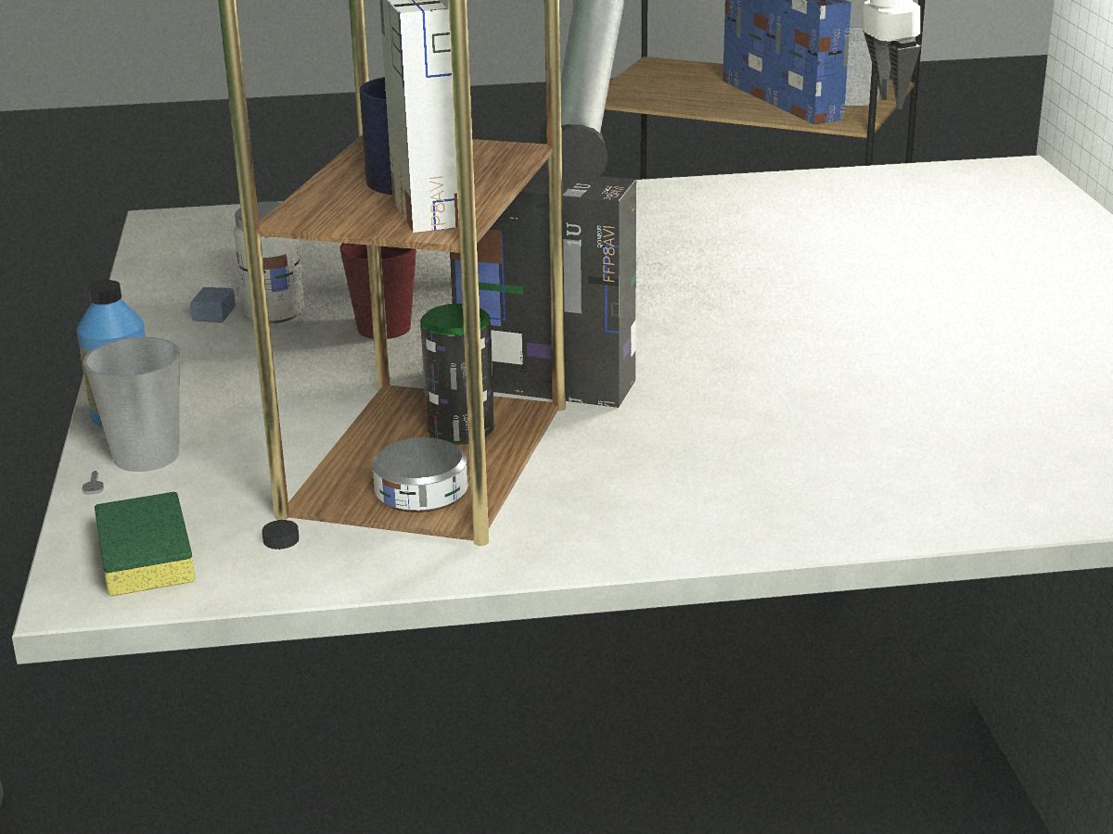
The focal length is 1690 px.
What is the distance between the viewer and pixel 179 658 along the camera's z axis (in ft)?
9.70

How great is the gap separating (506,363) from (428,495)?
10.11 inches

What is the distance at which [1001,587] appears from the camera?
263.9 cm

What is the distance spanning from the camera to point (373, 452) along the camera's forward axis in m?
1.60

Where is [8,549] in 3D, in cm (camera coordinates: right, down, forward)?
(-106.8, 26.0, 329.0)

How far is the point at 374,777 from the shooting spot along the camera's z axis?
2657 mm

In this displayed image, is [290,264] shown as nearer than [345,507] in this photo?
No

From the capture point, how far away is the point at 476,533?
1.46m

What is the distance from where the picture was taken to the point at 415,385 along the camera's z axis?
174.7cm

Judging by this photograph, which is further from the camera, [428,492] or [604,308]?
[604,308]

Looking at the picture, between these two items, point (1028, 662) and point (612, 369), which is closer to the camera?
point (612, 369)

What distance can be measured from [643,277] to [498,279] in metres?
0.36

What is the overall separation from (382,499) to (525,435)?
0.18 meters

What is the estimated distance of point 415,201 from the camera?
4.457ft

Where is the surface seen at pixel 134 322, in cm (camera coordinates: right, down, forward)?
(-41.2, -9.3, 164.7)

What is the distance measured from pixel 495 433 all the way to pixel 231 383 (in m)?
0.31

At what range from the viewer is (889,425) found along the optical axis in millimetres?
1648
